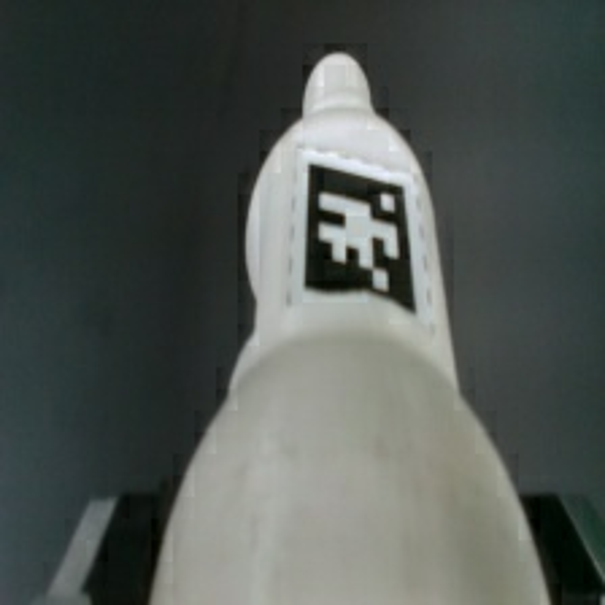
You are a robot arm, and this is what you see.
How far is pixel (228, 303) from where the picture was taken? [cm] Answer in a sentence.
Seen from the camera, pixel (228, 303) lies at a depth of 20.2 centimeters.
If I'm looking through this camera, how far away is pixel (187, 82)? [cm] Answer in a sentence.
The camera sees pixel (187, 82) at a depth of 20.2 centimeters.
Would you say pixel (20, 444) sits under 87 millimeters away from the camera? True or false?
False
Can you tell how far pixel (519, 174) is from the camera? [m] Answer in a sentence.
Along the camera's viewing axis, pixel (519, 174) is 0.229 meters out.
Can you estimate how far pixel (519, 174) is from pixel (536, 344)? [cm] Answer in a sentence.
The straight-line distance between pixel (536, 344) and pixel (519, 174) is 5.2 centimeters.
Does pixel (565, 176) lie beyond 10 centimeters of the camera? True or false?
True
